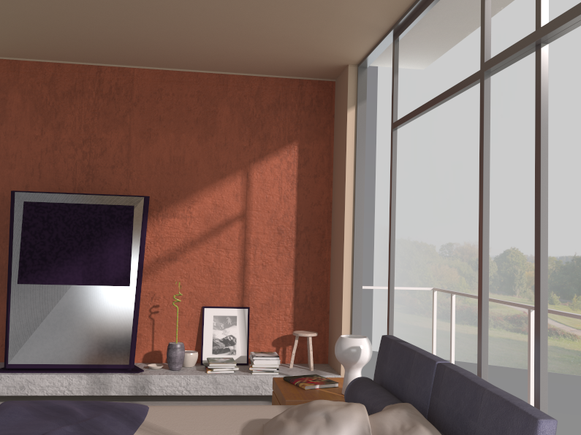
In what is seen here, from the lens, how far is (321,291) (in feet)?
21.4

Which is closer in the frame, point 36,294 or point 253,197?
point 36,294

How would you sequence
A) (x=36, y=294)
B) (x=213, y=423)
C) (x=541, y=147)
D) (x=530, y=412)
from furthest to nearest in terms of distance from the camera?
(x=36, y=294), (x=213, y=423), (x=541, y=147), (x=530, y=412)

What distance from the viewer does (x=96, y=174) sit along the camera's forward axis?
6263 mm

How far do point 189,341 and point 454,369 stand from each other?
4.08 meters

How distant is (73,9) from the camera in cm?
483

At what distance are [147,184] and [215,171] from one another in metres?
0.67

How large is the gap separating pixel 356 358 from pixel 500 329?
63.3 feet

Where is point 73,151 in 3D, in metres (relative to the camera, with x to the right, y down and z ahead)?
(-2.10, -0.64, 6.24)

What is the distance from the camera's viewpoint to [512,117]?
71.6ft

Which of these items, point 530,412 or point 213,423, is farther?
point 213,423

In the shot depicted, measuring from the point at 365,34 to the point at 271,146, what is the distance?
1718 mm

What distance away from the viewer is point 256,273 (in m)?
6.45

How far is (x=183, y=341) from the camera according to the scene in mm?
6318

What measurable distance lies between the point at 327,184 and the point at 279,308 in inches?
52.7

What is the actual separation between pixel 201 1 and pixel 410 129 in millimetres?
19835

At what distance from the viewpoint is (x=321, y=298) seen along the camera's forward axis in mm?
6532

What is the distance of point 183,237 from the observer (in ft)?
20.9

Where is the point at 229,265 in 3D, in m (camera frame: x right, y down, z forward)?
(-0.60, 0.47, 6.41)

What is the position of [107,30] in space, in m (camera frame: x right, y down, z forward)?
(-1.50, -1.54, 5.28)

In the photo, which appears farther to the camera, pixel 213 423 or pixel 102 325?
pixel 102 325

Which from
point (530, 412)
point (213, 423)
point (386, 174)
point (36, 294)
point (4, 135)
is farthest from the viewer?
point (386, 174)

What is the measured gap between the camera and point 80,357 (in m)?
5.71
